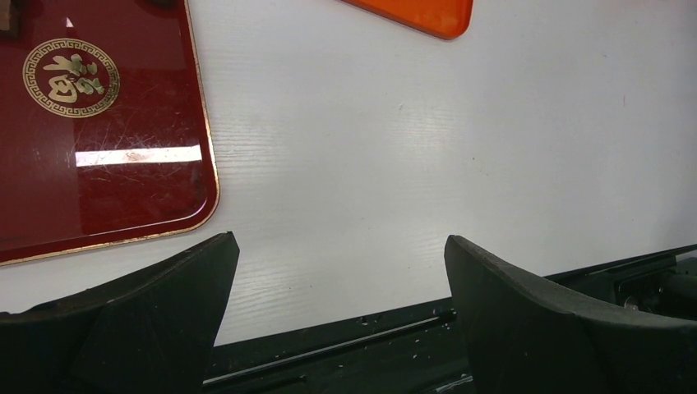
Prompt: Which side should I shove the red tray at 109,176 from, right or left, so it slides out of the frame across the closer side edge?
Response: right

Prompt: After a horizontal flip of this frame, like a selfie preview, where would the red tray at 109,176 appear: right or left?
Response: right

